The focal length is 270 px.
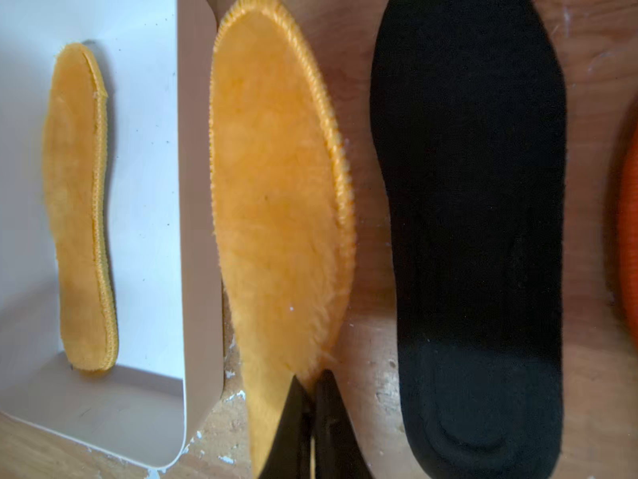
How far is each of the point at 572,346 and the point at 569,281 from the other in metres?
0.027

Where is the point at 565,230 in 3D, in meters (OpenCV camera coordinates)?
(0.109, -0.004, 0.121)

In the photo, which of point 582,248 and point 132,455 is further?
point 132,455

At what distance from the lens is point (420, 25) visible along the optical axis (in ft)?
0.426

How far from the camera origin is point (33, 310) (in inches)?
8.37

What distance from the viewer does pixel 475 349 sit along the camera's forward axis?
129mm

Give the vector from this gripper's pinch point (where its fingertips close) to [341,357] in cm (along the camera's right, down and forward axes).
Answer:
(1.4, 1.4, 5.9)

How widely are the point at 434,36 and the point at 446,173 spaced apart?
6.1 centimetres

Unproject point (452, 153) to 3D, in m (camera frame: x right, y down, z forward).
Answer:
(0.063, -0.039, 0.128)

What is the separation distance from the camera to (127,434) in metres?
0.166

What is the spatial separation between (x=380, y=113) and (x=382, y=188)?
0.036m

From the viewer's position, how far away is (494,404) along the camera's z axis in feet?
0.424

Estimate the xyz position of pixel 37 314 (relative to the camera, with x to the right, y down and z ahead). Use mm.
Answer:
(-231, 57, 215)

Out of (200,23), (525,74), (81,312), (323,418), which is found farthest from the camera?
(81,312)

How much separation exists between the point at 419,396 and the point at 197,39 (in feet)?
0.708

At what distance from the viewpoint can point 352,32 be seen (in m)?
0.144

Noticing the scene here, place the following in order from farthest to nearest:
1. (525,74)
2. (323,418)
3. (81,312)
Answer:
(81,312), (525,74), (323,418)

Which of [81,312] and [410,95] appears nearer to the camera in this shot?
[410,95]

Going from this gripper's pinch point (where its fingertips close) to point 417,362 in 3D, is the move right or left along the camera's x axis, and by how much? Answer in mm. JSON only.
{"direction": "right", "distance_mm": 51}

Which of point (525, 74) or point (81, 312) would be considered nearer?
point (525, 74)

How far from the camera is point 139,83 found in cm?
18.9

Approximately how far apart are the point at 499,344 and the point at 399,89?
12.3 centimetres

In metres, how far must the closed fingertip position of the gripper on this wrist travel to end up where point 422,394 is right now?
0.071

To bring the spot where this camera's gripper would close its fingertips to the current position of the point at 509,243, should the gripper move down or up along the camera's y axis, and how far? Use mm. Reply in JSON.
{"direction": "up", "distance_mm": 47}

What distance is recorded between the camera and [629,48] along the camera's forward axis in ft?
0.366

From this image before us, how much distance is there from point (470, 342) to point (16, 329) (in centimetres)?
31.6

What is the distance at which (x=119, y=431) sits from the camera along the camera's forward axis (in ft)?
0.552
